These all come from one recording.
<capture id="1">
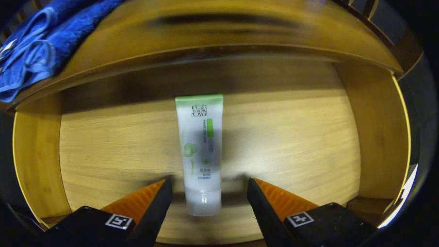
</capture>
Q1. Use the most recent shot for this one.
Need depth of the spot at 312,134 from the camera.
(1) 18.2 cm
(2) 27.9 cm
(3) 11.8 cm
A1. 1

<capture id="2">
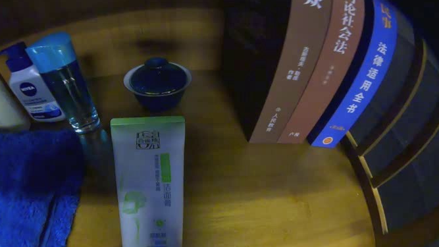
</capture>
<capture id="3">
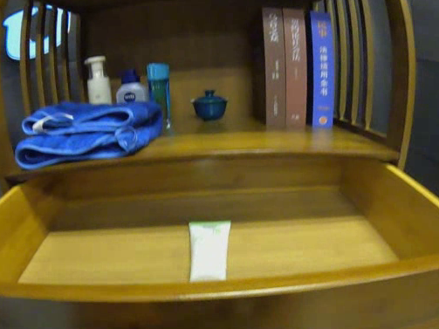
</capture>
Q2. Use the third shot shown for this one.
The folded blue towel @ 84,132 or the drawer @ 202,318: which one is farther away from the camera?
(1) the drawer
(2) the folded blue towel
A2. 2

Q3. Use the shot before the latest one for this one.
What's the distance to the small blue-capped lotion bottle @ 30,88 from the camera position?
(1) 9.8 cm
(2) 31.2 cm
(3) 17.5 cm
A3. 3

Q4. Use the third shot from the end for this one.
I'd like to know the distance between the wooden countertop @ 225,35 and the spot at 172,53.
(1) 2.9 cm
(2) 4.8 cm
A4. 1

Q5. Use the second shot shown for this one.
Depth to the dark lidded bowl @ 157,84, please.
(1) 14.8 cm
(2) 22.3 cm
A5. 2

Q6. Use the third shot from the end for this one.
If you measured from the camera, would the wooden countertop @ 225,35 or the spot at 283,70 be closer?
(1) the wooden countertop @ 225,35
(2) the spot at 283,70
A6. 1

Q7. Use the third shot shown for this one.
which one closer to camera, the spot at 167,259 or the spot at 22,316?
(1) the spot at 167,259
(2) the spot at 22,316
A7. 2

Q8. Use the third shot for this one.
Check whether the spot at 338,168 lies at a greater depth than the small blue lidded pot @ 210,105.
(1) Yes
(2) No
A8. 2

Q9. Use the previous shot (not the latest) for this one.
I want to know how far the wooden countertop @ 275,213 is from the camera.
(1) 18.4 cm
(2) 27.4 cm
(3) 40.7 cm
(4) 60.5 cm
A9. 1

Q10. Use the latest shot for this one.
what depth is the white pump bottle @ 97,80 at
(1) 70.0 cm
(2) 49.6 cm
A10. 2

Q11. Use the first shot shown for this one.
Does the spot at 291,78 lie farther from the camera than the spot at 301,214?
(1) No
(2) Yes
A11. 2

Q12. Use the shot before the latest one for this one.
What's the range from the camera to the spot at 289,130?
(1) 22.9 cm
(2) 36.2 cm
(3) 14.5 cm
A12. 1

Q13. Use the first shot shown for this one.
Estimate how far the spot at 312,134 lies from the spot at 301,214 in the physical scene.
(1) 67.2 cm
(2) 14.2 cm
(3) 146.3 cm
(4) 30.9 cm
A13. 2

